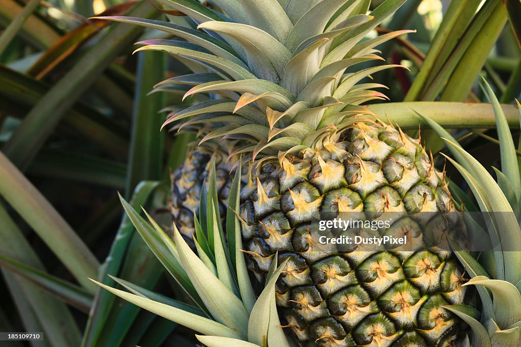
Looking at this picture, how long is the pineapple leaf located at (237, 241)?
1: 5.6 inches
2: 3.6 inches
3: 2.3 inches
2
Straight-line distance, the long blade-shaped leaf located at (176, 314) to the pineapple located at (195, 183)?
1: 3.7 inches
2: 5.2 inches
2
